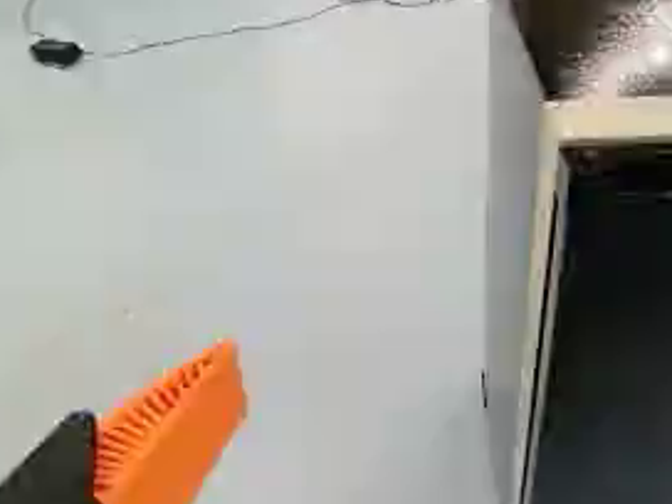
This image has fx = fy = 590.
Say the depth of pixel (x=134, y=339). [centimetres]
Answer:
127.2 centimetres
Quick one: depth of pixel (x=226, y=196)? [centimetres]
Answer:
160.7 centimetres
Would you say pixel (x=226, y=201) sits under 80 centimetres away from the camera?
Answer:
No
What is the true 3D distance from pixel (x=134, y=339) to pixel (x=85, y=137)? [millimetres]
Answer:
883 millimetres
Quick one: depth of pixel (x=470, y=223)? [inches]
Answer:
55.1 inches
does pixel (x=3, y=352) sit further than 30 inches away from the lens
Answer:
Yes
